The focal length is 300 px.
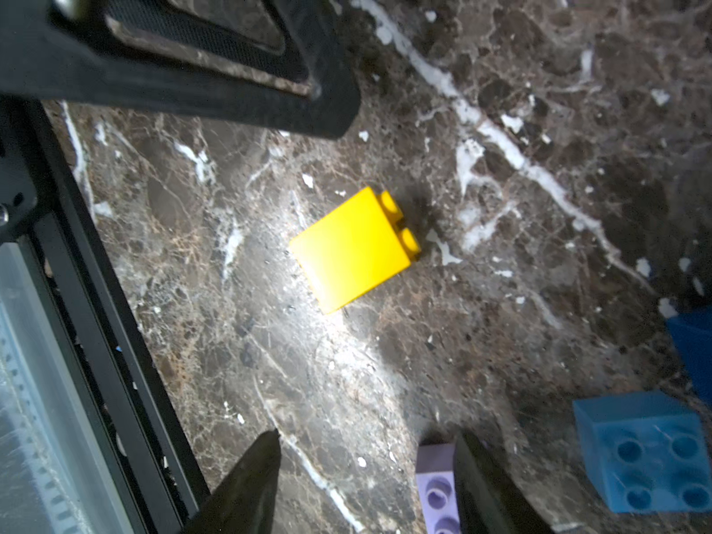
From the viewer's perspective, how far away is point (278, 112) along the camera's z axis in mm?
85

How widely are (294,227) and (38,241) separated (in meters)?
0.196

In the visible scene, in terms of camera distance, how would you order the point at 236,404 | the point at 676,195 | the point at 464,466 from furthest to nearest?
1. the point at 236,404
2. the point at 676,195
3. the point at 464,466

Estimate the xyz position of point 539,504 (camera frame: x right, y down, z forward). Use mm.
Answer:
(82, 99, 130)

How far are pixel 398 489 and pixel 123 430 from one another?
17.7cm

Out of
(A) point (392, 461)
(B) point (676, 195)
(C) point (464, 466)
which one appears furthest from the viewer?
(A) point (392, 461)

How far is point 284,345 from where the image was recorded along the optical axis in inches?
6.30

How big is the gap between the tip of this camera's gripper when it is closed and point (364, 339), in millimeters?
58

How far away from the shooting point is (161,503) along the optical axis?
18.7 centimetres

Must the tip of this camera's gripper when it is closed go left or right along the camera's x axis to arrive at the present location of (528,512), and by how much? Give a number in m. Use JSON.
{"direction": "right", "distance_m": 0.034}

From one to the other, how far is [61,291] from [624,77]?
0.323 meters

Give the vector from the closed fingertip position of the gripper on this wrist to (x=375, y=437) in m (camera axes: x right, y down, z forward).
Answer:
(0.008, 0.027, 0.055)

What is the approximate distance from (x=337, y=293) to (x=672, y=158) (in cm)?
13.6

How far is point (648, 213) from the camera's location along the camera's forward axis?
0.115m

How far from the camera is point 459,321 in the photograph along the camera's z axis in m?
0.136

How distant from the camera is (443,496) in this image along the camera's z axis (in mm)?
123

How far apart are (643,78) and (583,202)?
4.7cm

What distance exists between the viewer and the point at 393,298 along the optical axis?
0.471 ft

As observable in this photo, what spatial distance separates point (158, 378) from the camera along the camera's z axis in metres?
0.185

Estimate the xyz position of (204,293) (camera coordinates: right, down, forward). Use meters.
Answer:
(-0.086, 0.014, 0.172)

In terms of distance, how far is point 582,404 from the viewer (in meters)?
0.120

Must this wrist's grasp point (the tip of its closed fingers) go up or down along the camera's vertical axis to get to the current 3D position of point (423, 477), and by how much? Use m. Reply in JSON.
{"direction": "down", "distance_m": 0.030}

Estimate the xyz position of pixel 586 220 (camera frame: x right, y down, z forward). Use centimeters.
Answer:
(9.4, -1.8, 12.1)

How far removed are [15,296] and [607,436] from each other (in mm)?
344

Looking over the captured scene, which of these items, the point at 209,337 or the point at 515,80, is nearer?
the point at 515,80

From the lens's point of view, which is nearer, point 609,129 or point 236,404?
point 609,129

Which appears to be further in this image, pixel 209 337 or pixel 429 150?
pixel 209 337
